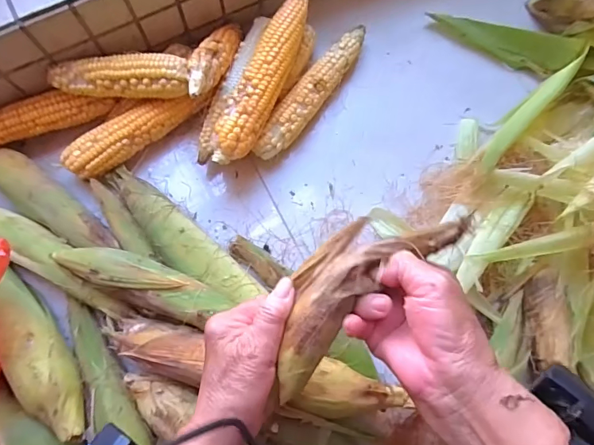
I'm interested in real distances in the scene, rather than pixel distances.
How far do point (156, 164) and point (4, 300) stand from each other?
0.688 feet

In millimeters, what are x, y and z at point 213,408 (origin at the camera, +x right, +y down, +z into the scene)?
(-54, 120, 269)

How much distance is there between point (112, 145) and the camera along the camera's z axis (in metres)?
0.464

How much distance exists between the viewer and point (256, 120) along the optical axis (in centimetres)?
45.0

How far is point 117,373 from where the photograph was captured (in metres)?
0.416

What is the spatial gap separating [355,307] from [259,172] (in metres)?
0.263

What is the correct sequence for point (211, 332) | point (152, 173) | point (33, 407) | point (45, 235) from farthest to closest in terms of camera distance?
point (152, 173) > point (45, 235) > point (33, 407) > point (211, 332)

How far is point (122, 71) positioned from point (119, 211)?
0.493 ft

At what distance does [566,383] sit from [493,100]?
0.383m

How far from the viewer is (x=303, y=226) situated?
1.615ft

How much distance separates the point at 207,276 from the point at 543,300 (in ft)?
1.162

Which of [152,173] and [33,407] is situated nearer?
[33,407]

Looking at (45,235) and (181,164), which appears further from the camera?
(181,164)

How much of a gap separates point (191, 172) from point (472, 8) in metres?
0.450

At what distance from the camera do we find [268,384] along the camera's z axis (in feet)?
0.945

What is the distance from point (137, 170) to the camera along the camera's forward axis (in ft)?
1.603

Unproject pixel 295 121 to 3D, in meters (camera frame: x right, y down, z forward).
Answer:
(-0.002, -0.119, 0.489)

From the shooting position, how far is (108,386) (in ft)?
1.336

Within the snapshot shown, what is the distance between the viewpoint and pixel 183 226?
1.451ft

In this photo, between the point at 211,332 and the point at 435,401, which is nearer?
the point at 435,401

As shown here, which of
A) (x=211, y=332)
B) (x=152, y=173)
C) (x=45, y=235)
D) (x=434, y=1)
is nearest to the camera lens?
(x=211, y=332)

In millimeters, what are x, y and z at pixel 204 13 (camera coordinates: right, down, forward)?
(-110, -250, 498)

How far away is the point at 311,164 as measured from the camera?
1.672ft
